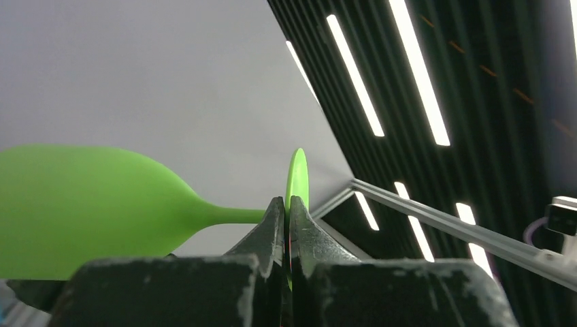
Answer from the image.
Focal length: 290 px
Compute the depth difference, point [373, 60] minus point [427, 47].
(1) 1.6 feet (2) 0.8 feet
Answer: 1
What's the camera depth reading for point [11, 89]?
(1) 3.9 feet (2) 2.1 feet
Answer: 2
Who's farther from the camera here, point [20, 264] or point [429, 133]?
(1) point [429, 133] (2) point [20, 264]
Answer: 1
point [118, 193] further than 0.2 feet from cam
(1) No (2) Yes
Answer: 2
Distance, point [427, 47] to point [118, 193]?
(1) 6.9 feet (2) 11.1 feet
Answer: 1
depth from camera for point [405, 103]
(1) 16.6 feet (2) 7.6 feet
Answer: 2
Length of the straight line joining point [405, 103] and point [11, 89]?
(1) 14.2 feet (2) 7.5 feet
Answer: 2
